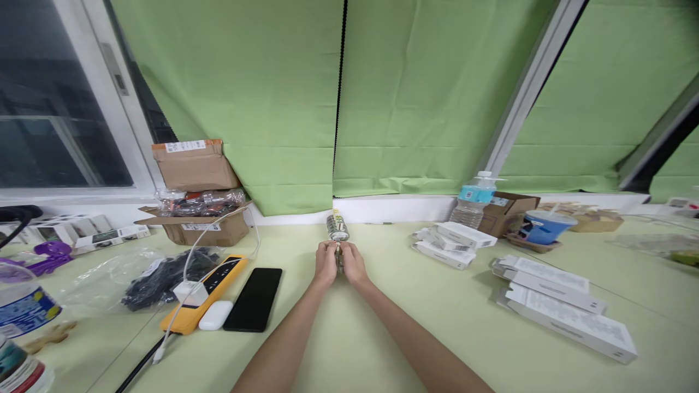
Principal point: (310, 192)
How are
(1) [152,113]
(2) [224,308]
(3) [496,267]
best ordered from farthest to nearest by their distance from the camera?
(1) [152,113]
(3) [496,267]
(2) [224,308]

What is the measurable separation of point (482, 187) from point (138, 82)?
1.22 m

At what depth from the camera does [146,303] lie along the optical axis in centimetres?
34.5

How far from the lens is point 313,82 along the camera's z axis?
0.56 m

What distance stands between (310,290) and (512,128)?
1.04 metres

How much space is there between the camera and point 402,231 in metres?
0.68

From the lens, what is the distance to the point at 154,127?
61.3 centimetres

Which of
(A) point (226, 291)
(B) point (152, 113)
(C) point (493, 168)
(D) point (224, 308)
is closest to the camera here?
(D) point (224, 308)

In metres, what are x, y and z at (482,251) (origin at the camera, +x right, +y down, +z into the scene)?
(0.573, 0.259, 0.569)

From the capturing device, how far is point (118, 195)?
0.73 m

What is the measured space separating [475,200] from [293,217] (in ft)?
2.16

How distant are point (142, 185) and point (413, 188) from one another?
119.7 centimetres

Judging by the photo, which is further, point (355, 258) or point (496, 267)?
point (496, 267)

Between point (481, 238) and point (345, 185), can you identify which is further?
point (345, 185)

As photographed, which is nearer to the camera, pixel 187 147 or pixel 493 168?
pixel 187 147

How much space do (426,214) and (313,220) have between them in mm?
500

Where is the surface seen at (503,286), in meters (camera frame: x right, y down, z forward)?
(0.464, 0.298, 0.411)

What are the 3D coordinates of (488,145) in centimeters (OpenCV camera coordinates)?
(75.7, -27.0, 72.8)

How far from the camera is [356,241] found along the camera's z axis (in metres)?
0.62

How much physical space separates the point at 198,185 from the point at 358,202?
23.30 inches

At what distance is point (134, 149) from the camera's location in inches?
25.28

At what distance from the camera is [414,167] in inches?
30.11

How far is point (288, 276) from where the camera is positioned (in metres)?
0.44
